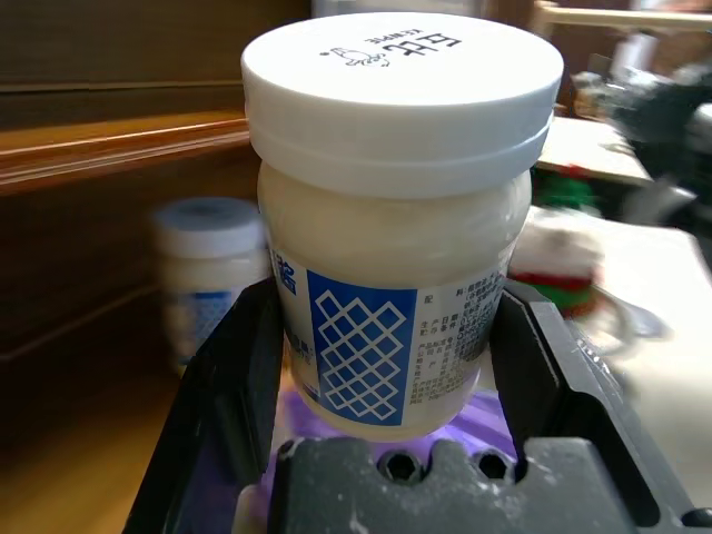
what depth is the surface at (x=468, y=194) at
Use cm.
6.8 cm
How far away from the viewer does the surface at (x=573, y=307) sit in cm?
32.4 cm
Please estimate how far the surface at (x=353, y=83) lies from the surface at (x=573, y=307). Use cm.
31.4 cm
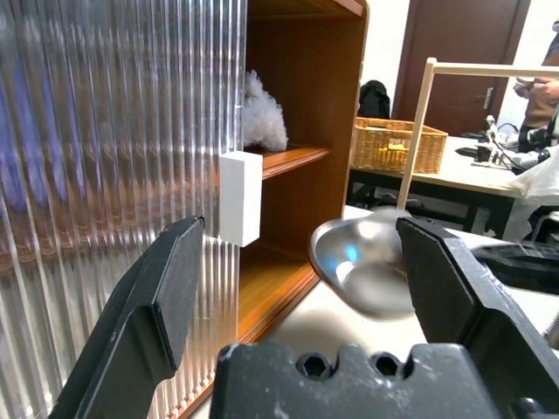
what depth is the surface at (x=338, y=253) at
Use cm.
34.6 cm
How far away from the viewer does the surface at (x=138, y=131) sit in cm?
16.2 cm
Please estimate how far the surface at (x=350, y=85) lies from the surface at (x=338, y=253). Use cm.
21.3 cm
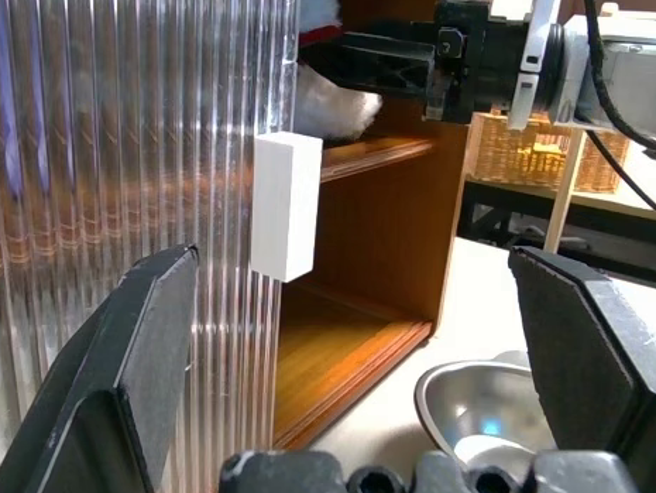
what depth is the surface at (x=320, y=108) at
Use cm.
30.7 cm
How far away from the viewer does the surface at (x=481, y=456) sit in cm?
33.6 cm
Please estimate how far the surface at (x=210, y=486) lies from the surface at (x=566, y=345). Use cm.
20.8 cm
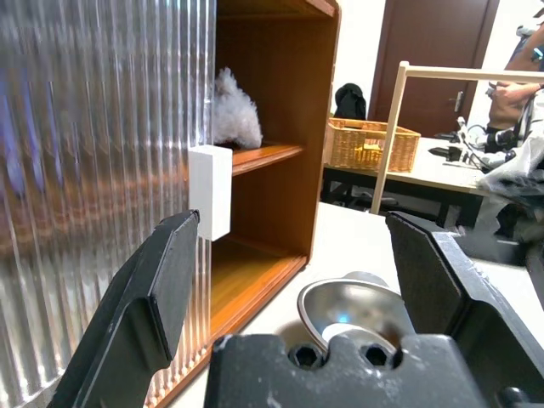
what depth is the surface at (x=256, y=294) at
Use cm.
37.7 cm
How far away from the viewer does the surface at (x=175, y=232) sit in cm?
9.0 cm
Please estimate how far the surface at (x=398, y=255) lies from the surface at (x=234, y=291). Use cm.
30.5 cm
